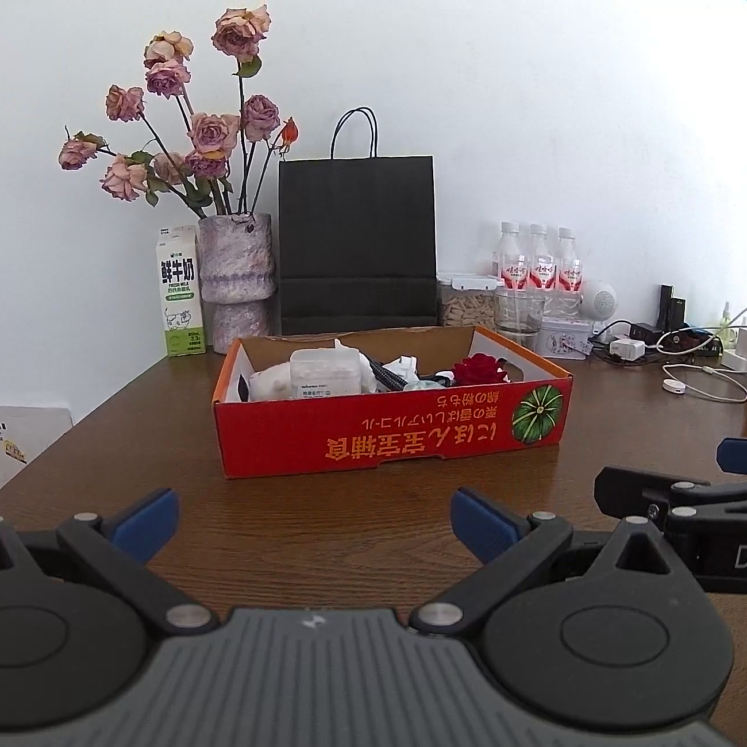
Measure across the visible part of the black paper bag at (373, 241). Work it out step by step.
Actual span ≈ 25.2 cm
Edges: (278, 246), (435, 238)
Span in pixels = √((435 - 278)² + (246 - 238)²) = 157 px
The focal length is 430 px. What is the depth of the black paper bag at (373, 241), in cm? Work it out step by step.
Depth = focal length · actual span / span in pixels = 430 · 25.2 / 157 = 69.0 cm
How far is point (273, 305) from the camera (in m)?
0.754
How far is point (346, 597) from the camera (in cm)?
23.0
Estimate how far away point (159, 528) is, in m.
0.120
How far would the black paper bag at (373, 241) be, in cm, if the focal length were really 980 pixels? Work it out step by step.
Depth = focal length · actual span / span in pixels = 980 · 25.2 / 157 = 157.3 cm
